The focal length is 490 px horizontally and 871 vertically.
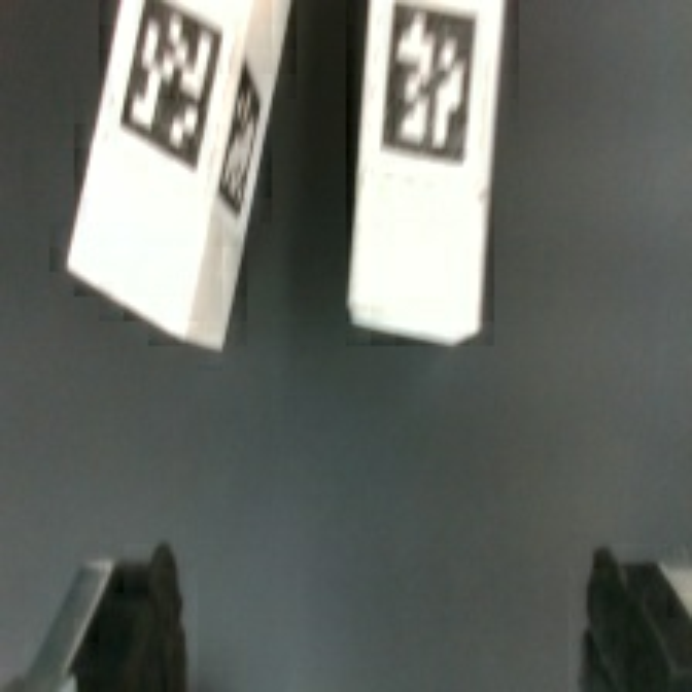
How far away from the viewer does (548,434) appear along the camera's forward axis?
0.465 ft

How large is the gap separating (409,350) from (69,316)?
10.4 cm

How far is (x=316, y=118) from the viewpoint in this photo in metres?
0.15

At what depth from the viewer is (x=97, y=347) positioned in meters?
0.15

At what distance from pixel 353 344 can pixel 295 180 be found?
33mm

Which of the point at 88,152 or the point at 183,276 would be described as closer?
the point at 183,276

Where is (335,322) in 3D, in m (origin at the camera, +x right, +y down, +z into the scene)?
(-0.005, -0.003, 0.146)

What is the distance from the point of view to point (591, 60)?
0.14 m

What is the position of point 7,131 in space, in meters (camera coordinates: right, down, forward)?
(-0.107, -0.037, 0.151)

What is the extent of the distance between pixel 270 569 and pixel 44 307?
8.3 cm

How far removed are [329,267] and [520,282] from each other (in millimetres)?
56

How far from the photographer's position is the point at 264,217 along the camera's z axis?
0.15 metres

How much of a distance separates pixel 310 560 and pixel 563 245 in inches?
3.58

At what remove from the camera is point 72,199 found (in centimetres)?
15.0

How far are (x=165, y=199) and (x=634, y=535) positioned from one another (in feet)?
0.45

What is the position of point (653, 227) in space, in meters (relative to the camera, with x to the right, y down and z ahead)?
(0.088, -0.019, 0.142)

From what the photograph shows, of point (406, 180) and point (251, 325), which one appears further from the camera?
point (251, 325)

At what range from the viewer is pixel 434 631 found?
0.14 meters

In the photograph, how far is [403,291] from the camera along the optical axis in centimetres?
11.2

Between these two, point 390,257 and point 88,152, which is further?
point 88,152

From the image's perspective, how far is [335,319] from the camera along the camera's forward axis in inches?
5.76
